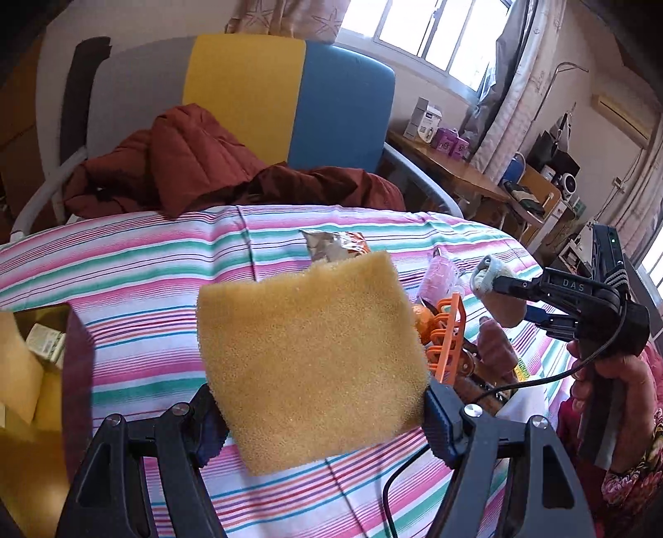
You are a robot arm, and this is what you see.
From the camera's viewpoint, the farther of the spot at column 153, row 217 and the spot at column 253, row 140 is the spot at column 253, row 140.
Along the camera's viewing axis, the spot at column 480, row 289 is 21.3 centimetres out.
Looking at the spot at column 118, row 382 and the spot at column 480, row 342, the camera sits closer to the spot at column 118, row 382.
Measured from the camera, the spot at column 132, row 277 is 22.5 centimetres away.
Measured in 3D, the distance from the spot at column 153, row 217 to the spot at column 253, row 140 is 54.2 centimetres.
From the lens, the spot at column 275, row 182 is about 44.8 centimetres away.
